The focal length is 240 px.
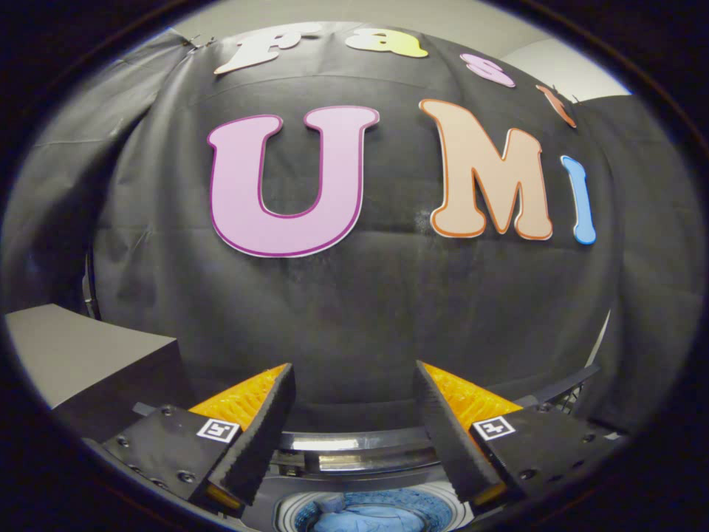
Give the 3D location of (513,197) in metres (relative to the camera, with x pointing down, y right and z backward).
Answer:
(-0.120, 0.235, -0.291)

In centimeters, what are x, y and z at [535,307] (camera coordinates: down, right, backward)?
(7.7, 30.8, -32.4)

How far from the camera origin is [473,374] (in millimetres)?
327

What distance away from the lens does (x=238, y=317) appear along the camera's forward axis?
0.301 m

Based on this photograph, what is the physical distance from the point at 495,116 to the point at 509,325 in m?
0.417

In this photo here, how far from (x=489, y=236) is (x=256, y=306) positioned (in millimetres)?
340

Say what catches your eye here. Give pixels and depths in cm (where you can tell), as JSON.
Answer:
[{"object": "black cloth wall", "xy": [354, 310], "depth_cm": 30.5}, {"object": "clothes", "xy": [361, 517]}, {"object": "lid", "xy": [557, 391]}, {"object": "pale wall", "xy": [568, 67]}, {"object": "washer", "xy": [354, 459]}, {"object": "grey box", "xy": [80, 354]}]

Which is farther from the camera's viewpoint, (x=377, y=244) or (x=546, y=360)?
(x=546, y=360)

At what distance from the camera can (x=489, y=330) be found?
320mm

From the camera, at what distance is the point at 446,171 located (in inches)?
11.12

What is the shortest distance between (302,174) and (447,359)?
362 mm

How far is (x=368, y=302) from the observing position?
30.4 centimetres

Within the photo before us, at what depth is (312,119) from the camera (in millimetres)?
272

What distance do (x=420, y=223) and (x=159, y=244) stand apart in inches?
15.59

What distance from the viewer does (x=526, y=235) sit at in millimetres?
305

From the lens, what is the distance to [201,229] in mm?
293
